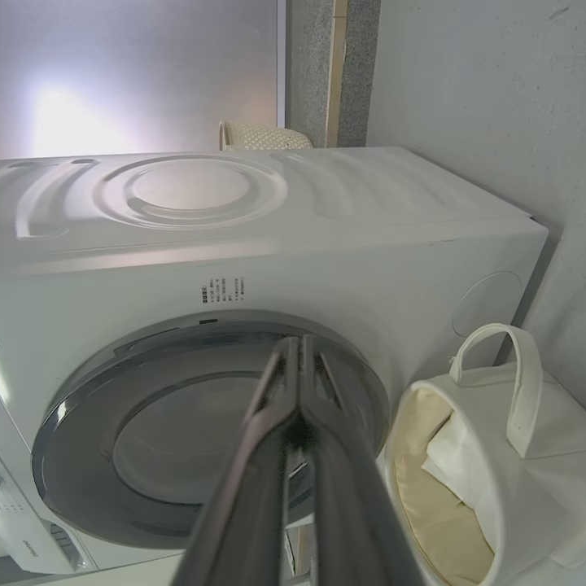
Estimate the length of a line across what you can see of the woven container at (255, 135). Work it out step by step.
True size ~ 20.1 cm
Opposite edges: (219, 135), (305, 135)
Size in pixels = 305 - 219 = 86 px
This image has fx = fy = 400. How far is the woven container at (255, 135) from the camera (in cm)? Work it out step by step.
Depth = focal length * true size / size in pixels = 400 * 20.1 / 86 = 93.5 cm
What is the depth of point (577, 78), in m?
0.449
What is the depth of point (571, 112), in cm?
46.1
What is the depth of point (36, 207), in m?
0.461
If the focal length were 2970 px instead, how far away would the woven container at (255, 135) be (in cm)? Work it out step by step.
Depth = focal length * true size / size in pixels = 2970 * 20.1 / 86 = 694.2 cm
